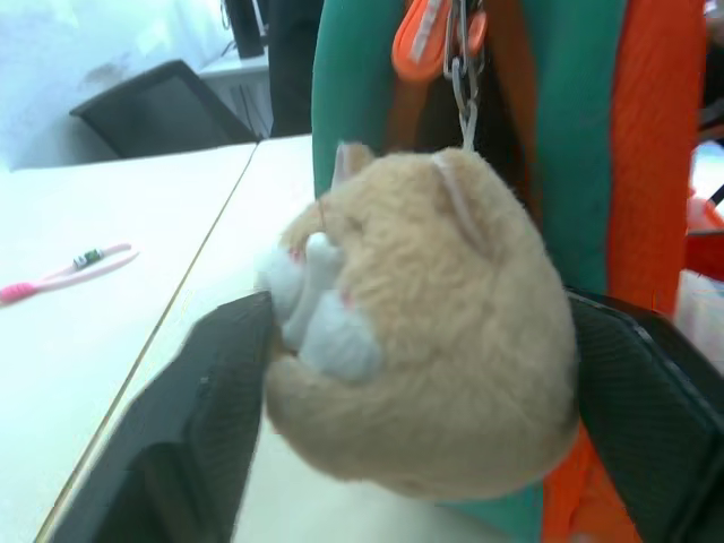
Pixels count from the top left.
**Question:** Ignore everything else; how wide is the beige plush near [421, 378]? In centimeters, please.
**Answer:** 5.4

